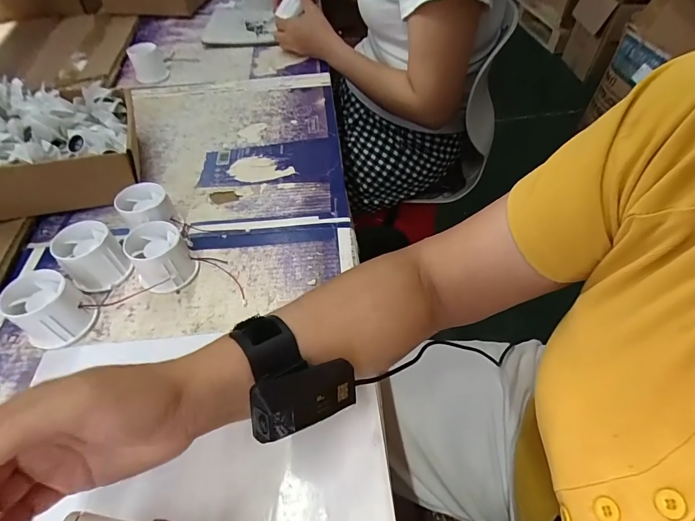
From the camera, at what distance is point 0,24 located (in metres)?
0.832

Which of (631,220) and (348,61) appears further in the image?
(348,61)

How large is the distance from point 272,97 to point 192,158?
0.189m

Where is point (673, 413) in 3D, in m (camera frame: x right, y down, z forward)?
(0.160, 0.075, 0.185)

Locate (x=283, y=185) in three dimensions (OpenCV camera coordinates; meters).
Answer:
(-0.082, -0.096, 0.480)

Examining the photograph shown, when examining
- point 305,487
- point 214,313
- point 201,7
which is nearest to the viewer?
point 305,487

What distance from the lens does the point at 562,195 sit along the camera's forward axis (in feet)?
0.754

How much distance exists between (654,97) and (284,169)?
39.6 cm

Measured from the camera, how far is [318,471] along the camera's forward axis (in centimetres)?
27.7

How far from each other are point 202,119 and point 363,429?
52.5 centimetres

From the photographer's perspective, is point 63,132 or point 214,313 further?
point 63,132

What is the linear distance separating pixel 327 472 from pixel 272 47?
0.767 meters

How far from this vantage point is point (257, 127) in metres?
0.577

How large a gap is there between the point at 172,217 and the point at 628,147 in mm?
405

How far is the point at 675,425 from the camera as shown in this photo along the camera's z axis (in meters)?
0.184

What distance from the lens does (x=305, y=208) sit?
455 millimetres

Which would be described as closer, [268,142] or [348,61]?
[268,142]

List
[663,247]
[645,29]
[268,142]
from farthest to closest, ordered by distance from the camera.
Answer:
[645,29] → [268,142] → [663,247]

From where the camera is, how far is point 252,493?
268mm

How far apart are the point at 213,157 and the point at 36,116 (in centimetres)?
20.0

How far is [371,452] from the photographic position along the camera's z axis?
0.281m

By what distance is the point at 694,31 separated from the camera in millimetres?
1240

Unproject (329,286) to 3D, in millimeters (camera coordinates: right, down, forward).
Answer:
(-15, 21, 296)
